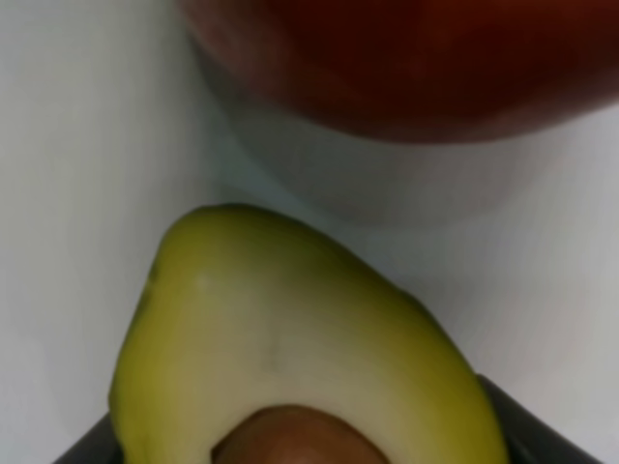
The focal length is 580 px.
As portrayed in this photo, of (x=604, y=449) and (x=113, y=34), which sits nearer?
(x=113, y=34)

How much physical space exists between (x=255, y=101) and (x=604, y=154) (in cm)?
6.9

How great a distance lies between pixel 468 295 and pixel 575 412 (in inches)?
1.50

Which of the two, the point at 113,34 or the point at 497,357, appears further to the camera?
the point at 497,357

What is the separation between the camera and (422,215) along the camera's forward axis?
0.116 m

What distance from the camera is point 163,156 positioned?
0.110 m

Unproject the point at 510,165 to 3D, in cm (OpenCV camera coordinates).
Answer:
(4.0, -1.4, 11.6)

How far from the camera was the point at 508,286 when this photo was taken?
0.121 m

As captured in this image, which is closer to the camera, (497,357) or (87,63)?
(87,63)

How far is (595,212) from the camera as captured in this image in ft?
0.391

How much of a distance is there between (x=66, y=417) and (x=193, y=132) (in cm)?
6.4

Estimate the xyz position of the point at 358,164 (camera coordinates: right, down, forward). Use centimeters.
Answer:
(1.0, -1.4, 11.3)

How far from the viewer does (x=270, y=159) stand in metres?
0.111

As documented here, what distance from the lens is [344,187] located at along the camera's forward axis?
114 mm

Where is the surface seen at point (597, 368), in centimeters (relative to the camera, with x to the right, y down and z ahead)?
(6.3, 2.9, 12.8)

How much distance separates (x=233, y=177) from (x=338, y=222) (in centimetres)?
2.2

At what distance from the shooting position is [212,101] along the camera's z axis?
0.108 m

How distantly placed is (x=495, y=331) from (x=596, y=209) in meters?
0.032

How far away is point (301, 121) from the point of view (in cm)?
10.9

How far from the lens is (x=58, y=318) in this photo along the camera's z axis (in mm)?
115
